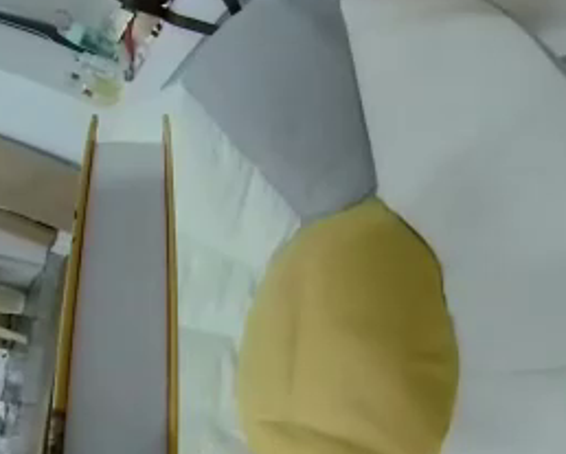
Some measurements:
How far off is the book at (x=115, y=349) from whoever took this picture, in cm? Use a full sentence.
The depth of the book at (x=115, y=349) is 7.2 centimetres.

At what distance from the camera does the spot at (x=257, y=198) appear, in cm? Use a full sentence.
The spot at (x=257, y=198) appears at a camera distance of 59.0 centimetres.

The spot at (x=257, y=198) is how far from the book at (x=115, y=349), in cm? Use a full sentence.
The straight-line distance between the book at (x=115, y=349) and the spot at (x=257, y=198) is 52.4 centimetres.

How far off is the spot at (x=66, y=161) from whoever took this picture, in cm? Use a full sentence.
From the viewpoint of this photo, the spot at (x=66, y=161) is 126.8 centimetres away.

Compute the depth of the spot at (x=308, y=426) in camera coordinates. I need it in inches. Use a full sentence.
In this image, the depth of the spot at (x=308, y=426) is roughly 15.7 inches.

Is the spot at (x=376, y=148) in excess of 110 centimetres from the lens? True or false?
false

